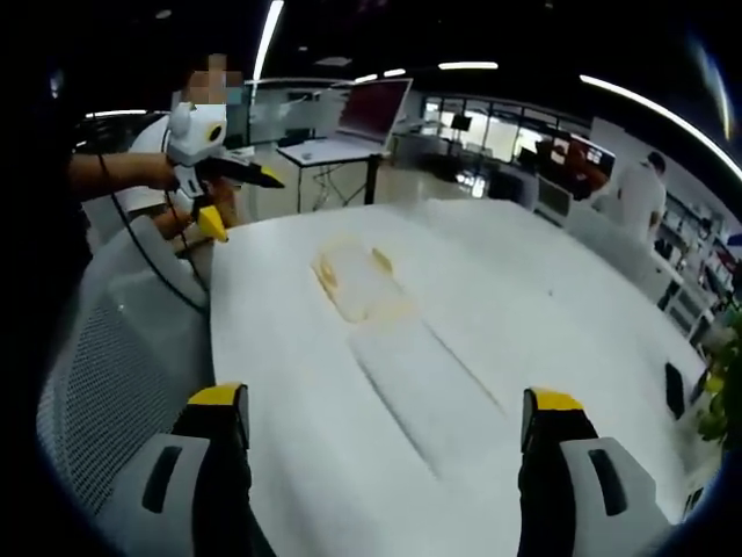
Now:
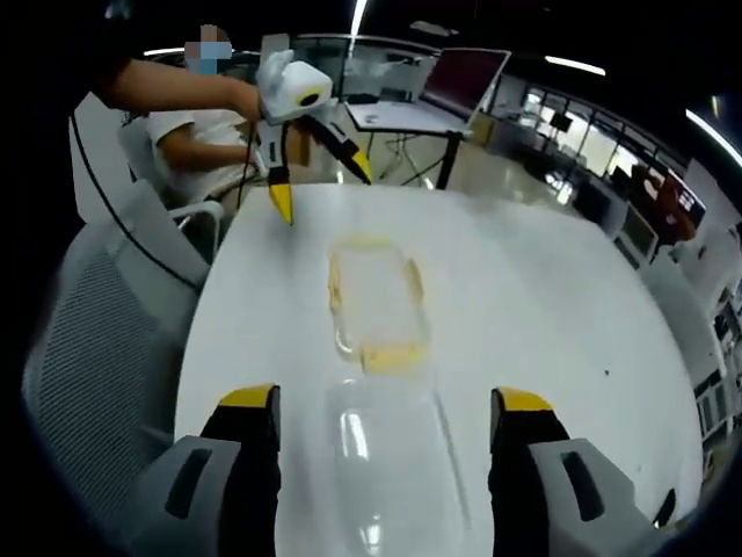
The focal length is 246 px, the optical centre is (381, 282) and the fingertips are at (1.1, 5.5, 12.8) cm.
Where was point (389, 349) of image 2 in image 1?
[382, 309]
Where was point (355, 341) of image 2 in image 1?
[357, 317]
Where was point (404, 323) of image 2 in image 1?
[386, 292]
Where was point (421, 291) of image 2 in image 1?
[390, 268]
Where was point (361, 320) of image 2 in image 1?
[355, 298]
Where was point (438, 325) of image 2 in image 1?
[415, 291]
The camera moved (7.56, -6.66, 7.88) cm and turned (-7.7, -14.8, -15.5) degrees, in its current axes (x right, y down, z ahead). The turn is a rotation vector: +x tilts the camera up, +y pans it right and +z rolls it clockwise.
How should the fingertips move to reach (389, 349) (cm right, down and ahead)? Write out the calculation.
Same point in image 1: (382, 309)
Lens distortion: small
With the camera's turn undone = (382, 309) rotated by (7.7, 14.8, 15.5) degrees = (443, 284)
Disparity in y = 284 - 349 = -65 px
Pixels from centre = 284 - 282 = 2 px
Depth = (focal length · move down - pixels from centre · move ahead) / disparity = (246 · (-6.66) - 2 · 7.88) / (-65) = (-1638.36 - 15.76) / (-65) = -1654.12 / (-65) = 25.4 cm
Right of the camera ≈ 0.9 cm
Down from the camera ≈ 7.2 cm
From the fingertips = (right, down, depth) - fingertips = (0.9, 7.2, 25.4) - (1.1, 5.5, 12.8) = (-0.2, 1.7, 12.6) cm
Between the fingers? no
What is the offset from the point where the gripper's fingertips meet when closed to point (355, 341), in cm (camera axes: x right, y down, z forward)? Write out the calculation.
Same point in image 1: (357, 317)
Lens distortion: small
With the camera's turn undone = (357, 317) rotated by (7.7, 14.8, 15.5) degrees = (416, 285)
Disparity in x = 416 - 355 = 61 px
Pixels from centre = 416 - 381 = 35 px
Depth = (focal length · move right - pixels from centre · move ahead) / disparity = (246 · 7.56 - 35 · 7.88) / 61 = (1859.76 - 275.8) / 61 = 1583.96 / 61 = 26.0 cm
Right of the camera ≈ -2.8 cm
Down from the camera ≈ 6.4 cm
From the fingertips = (right, down, depth) - fingertips = (-2.8, 6.4, 26.0) - (1.1, 5.5, 12.8) = (-3.9, 0.9, 13.2) cm
Between the fingers? no
